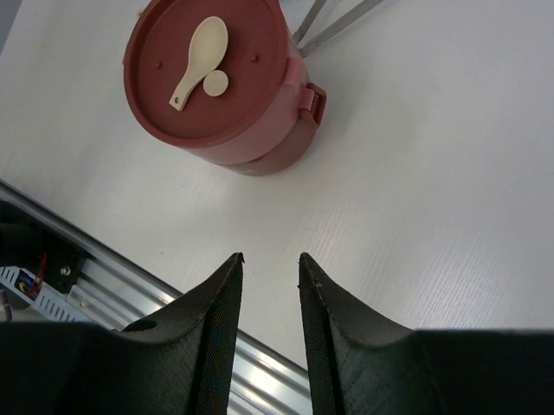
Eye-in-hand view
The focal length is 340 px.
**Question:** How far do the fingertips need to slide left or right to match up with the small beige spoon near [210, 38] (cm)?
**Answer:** left by 4.7 cm

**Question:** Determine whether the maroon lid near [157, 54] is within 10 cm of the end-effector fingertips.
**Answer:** no

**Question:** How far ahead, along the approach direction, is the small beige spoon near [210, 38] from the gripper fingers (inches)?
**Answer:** 7.4 in

